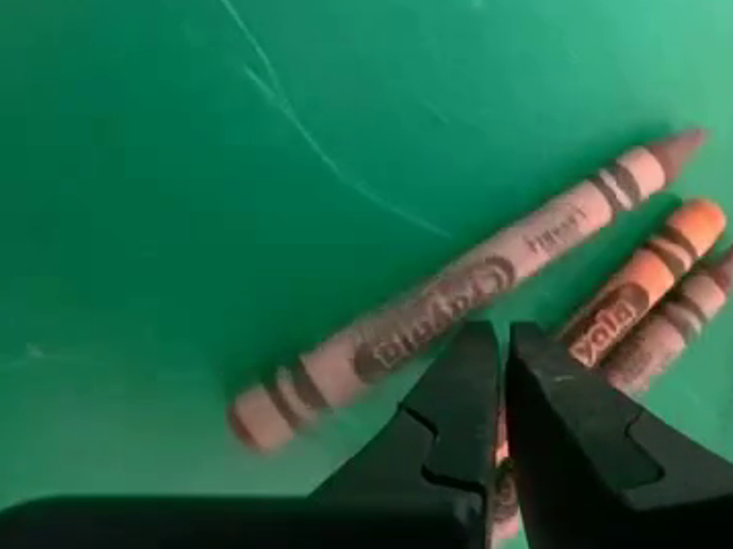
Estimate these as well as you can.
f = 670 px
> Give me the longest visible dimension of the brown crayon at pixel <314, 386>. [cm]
9.4 cm.
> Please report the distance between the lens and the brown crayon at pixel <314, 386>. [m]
0.100 m, roughly.
